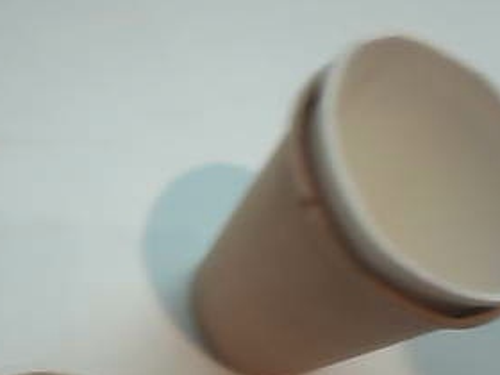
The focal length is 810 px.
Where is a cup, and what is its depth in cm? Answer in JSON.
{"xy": [400, 216], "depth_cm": 25.5}
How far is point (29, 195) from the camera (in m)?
0.26
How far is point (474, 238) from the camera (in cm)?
23.1
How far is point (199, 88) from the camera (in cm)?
31.0
